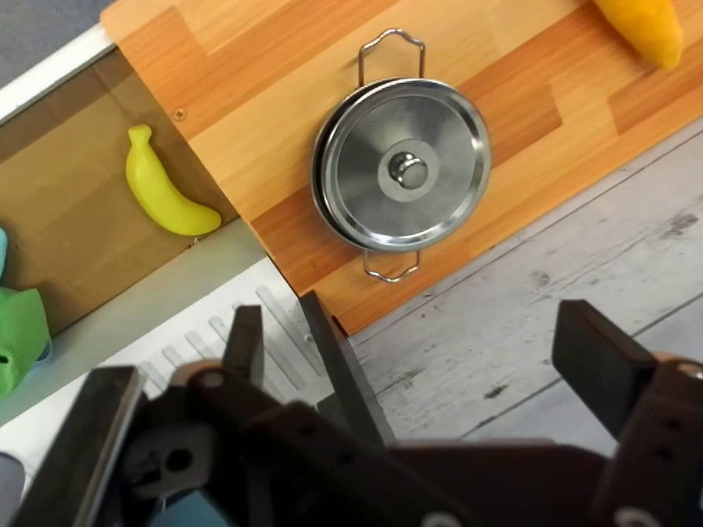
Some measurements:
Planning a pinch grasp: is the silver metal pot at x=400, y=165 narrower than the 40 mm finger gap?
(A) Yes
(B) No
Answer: (B)
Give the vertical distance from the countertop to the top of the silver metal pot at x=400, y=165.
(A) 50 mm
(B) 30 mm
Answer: (A)
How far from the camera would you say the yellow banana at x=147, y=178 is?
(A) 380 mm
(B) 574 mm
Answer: (A)
